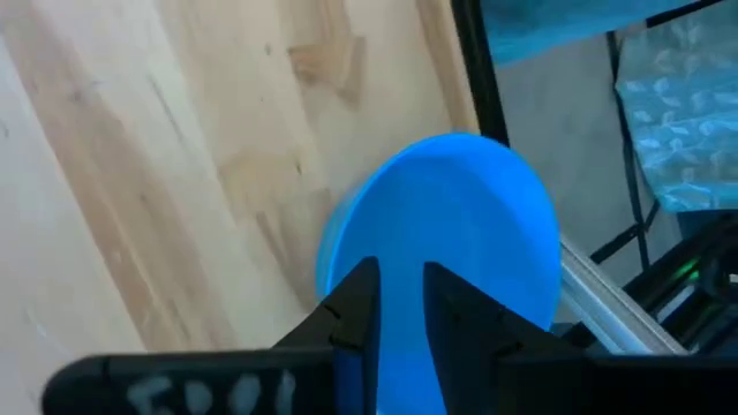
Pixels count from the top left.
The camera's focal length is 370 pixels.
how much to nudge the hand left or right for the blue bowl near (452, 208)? 3.1 cm right
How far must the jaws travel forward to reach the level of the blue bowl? 8.5 cm
